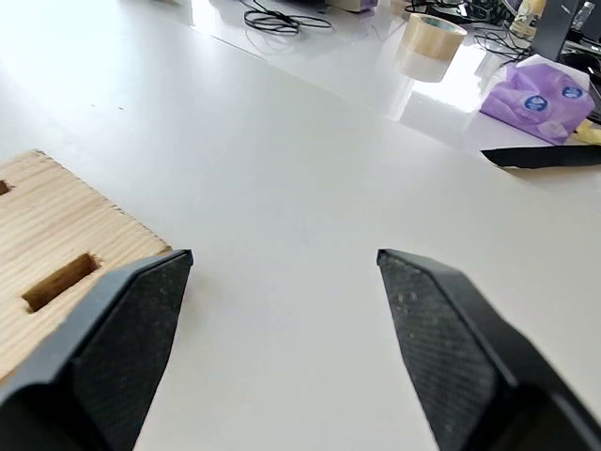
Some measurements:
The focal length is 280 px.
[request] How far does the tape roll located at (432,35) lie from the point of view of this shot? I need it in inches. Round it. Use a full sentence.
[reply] Looking through the camera, the tape roll located at (432,35) is about 21 inches away.
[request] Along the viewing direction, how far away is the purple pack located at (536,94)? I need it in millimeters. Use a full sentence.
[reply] Seen from the camera, the purple pack located at (536,94) lies at a depth of 368 millimeters.
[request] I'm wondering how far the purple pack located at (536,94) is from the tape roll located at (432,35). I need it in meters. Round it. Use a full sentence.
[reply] In the real scene, the tape roll located at (432,35) and the purple pack located at (536,94) are separated by 0.25 meters, point to point.
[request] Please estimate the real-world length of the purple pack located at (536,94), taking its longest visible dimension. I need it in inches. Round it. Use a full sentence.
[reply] Along its longest axis, the purple pack located at (536,94) measures 5 inches.
